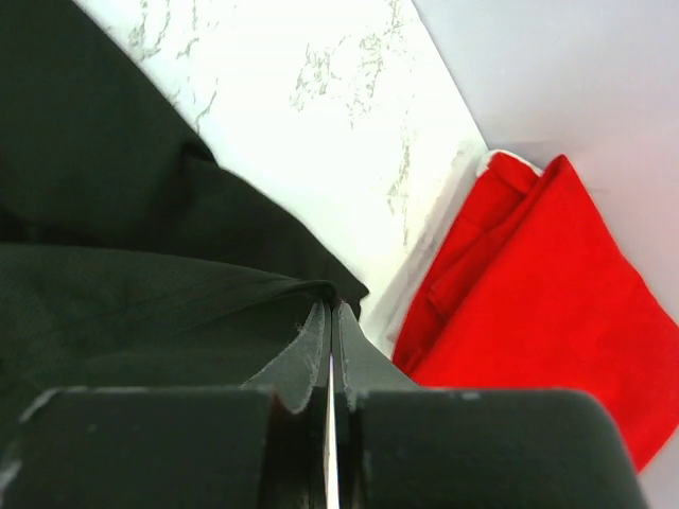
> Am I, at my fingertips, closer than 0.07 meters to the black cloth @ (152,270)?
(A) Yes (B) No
B
